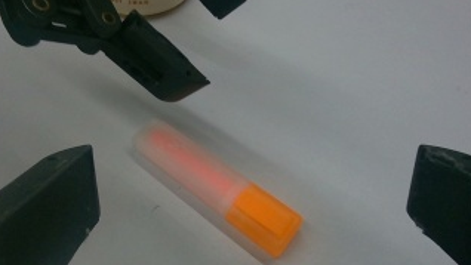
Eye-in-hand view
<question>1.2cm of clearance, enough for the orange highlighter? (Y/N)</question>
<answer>N</answer>
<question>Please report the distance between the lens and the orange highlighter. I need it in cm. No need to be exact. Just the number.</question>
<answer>17</answer>
